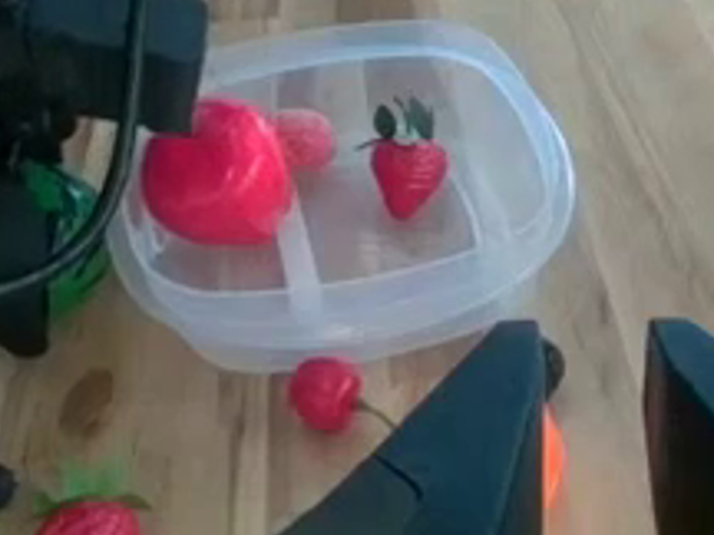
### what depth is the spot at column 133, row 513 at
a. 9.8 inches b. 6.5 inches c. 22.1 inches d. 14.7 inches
d.

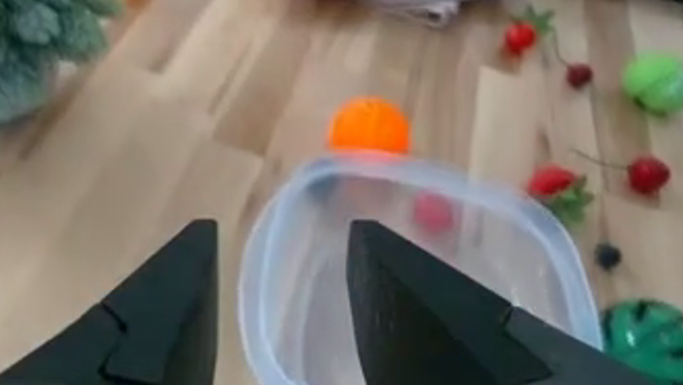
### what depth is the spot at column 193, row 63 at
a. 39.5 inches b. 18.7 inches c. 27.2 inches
b.

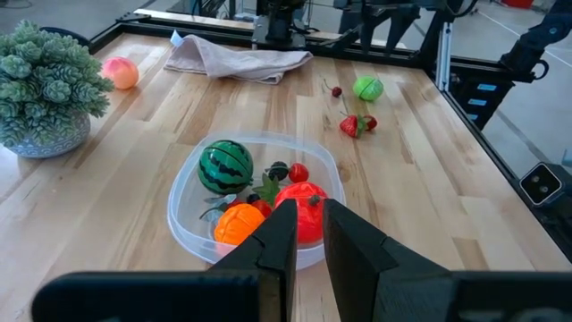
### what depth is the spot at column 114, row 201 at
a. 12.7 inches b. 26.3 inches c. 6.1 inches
a.

